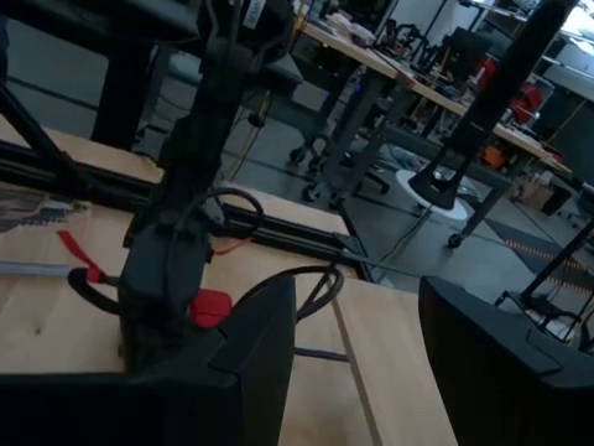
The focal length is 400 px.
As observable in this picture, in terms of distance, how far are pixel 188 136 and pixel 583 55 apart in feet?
20.24

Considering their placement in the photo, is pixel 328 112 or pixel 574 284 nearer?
pixel 328 112

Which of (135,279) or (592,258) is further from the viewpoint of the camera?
(592,258)

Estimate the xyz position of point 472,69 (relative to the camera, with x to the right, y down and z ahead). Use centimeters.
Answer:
(140.4, -122.5, 312.9)

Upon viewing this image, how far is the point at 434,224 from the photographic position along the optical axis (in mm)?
3413

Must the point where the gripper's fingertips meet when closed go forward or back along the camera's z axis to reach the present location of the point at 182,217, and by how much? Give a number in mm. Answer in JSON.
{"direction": "forward", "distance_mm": 233}

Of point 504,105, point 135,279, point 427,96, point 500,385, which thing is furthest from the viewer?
point 427,96

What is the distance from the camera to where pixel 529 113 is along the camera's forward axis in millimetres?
4759

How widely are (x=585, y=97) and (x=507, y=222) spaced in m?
2.16

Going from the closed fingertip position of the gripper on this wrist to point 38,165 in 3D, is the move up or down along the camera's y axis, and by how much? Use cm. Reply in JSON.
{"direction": "up", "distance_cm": 10.6}

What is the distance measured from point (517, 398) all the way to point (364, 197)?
10.591ft

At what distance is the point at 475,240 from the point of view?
3.50 meters

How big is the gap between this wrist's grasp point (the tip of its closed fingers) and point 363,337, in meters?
0.33

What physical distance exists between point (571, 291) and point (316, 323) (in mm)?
3386

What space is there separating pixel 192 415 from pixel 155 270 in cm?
28.8

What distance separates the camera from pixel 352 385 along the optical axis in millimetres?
559

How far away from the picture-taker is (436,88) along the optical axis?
2.61m

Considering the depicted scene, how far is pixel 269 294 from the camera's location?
0.09 m

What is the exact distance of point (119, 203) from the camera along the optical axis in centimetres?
64.4

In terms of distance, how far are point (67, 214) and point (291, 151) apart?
2.78m

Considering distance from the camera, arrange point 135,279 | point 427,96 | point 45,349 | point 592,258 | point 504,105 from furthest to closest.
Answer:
point 592,258 → point 427,96 → point 504,105 → point 45,349 → point 135,279

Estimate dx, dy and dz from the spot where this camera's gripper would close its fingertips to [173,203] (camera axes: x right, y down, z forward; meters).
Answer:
(-0.129, -0.037, 0.267)

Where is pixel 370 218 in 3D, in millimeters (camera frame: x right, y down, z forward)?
(555, -33, 2985)

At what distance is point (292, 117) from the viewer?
124.61 inches

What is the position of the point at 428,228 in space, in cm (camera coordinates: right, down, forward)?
(110.8, 4.6, 330.8)

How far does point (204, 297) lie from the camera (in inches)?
17.82

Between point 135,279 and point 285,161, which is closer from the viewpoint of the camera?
point 135,279
